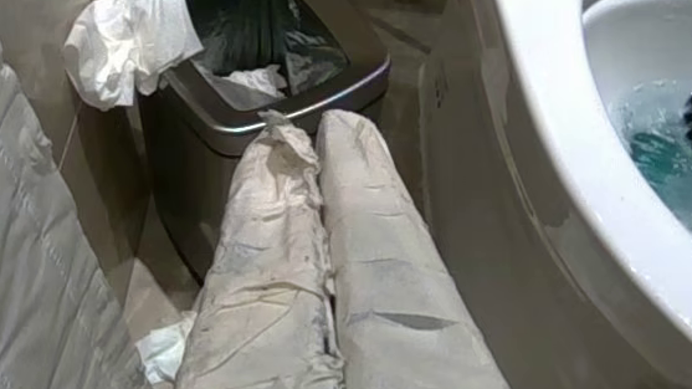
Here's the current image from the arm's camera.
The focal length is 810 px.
For point (688,288) and point (1,143), whose distance to the camera is larger?
=> Point (688,288) sits farther back.
Is it point (111,60) or point (158,336) that's closer to the camera?
=> Point (111,60) is closer.
camera distance: point (614,221) less than point (640,90)? Reply YES or NO.
=> YES
Tell me the distance from the camera to point (80,175).
=> About 67.1 centimetres from the camera.
